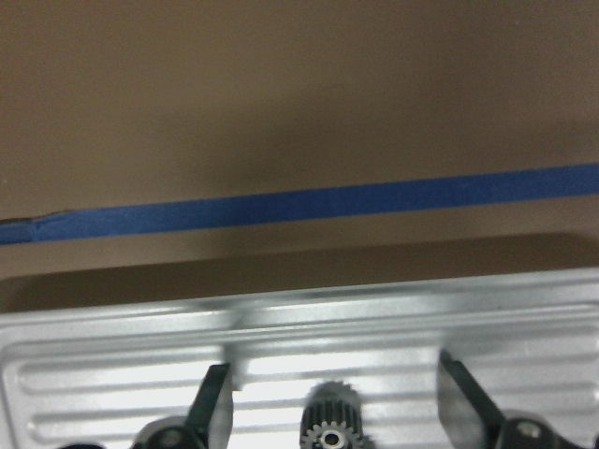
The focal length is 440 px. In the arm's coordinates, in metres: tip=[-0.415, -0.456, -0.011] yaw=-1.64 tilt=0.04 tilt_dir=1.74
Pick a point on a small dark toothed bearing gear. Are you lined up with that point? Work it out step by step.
Small dark toothed bearing gear: pixel (331, 420)
Spot straight below the gripper: (333, 381)
Offset right in the picture ≈ -0.002 m
Offset up in the picture ≈ -0.005 m
Picture right, in the arm's axes = (cos(yaw), sin(yaw)) = (cos(-1.64), sin(-1.64)) = (-0.069, -0.998)
Picture up, in the arm's axes = (-sin(yaw), cos(yaw)) = (0.998, -0.069)
Move = offset right · picture right + offset up · picture up = -0.002 · (-0.069, -0.998) + (-0.005) · (0.998, -0.069) = (-0.005, 0.002) m
New position = tip + move = (-0.415, -0.456) + (-0.005, 0.002) = (-0.420, -0.454) m
Distance to move = √((-0.005)² + 0.002²) = 0.005 m
Lined up (within 0.02 m)? 0.005 < 0.02, so yes
